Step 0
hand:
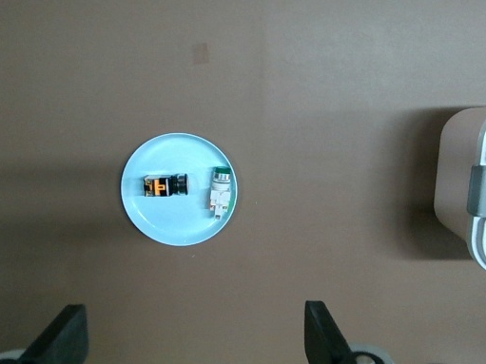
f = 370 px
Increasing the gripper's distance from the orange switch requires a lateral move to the right.
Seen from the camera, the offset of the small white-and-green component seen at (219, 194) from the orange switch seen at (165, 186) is 0.084m to the right, 0.012m down and 0.000m back.
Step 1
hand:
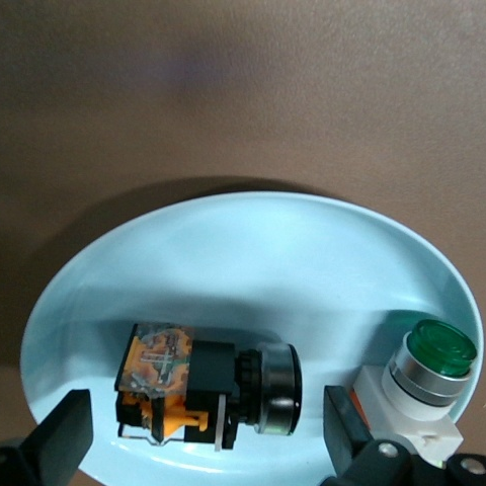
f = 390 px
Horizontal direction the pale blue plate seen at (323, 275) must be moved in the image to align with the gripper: left.
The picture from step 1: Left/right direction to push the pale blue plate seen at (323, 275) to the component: left.
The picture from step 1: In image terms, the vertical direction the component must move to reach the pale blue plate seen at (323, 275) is up.
